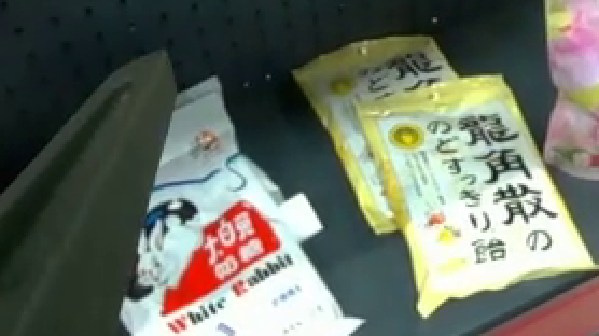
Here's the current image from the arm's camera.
> How far does the snack bags at pixel (475, 177) lie from the point of view of this shot (cm)?
That's 52.1 cm.
> i need the depth for point (554, 188)
Measure in cm.
Close to 53.8 cm.
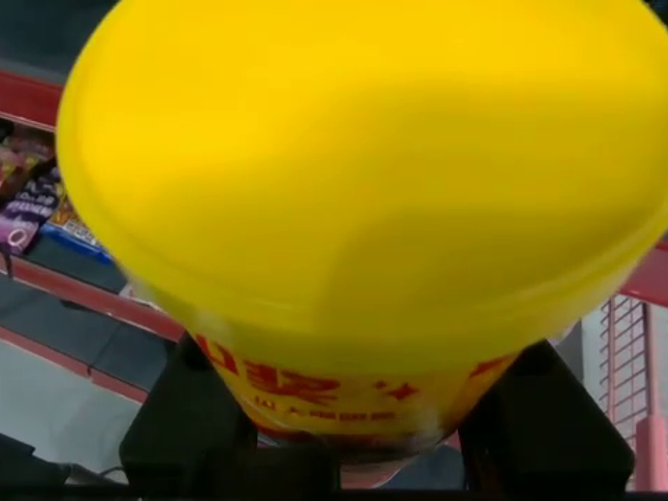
> How far does the yellow-lidded red chip can at pixel (383, 181) lie from the point of view of this shot (cm)?
That's 4.8 cm.
> i need the depth for point (479, 311)
Measure in cm.
Close to 4.5 cm.
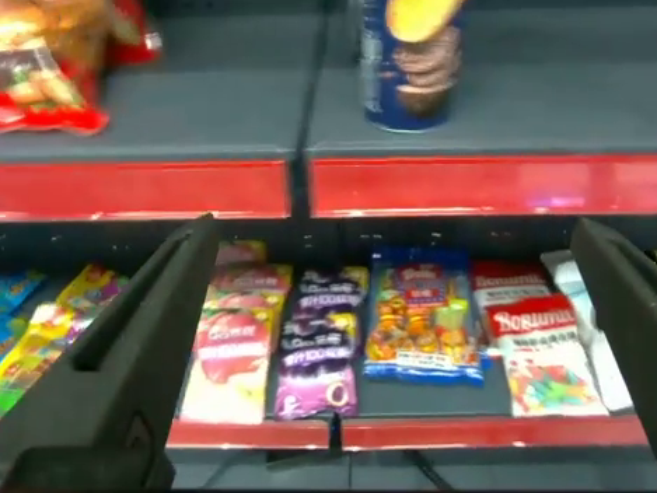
> How far does the blue can at pixel (408, 63) lie from the point of view of this shot (cm)?
That's 29.5 cm.
> i need the depth for point (369, 90)
Measure in cm.
Close to 32.8 cm.
